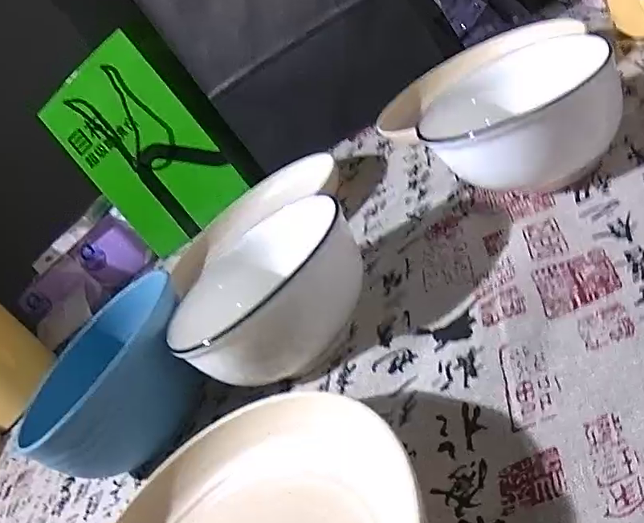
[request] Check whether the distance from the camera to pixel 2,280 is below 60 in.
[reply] nope
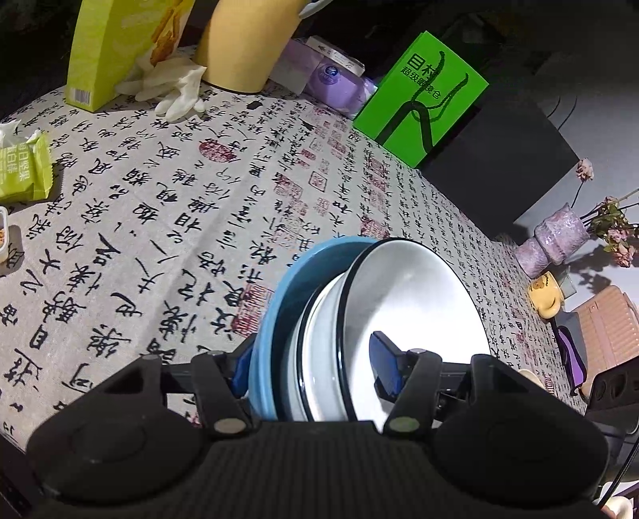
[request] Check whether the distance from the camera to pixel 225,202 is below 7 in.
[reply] nope
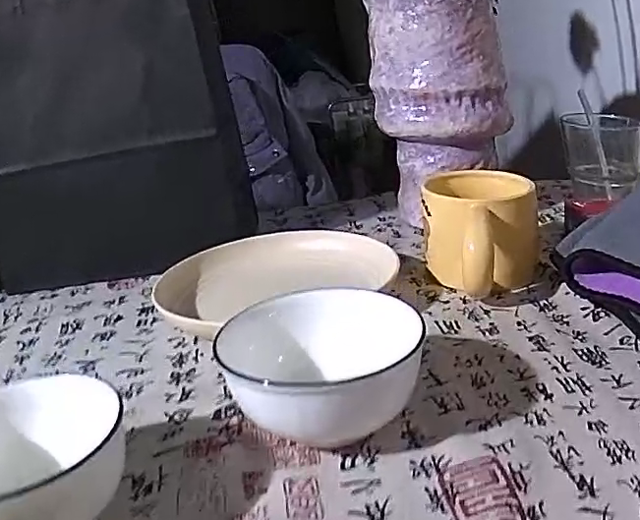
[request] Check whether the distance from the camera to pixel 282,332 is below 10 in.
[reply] nope
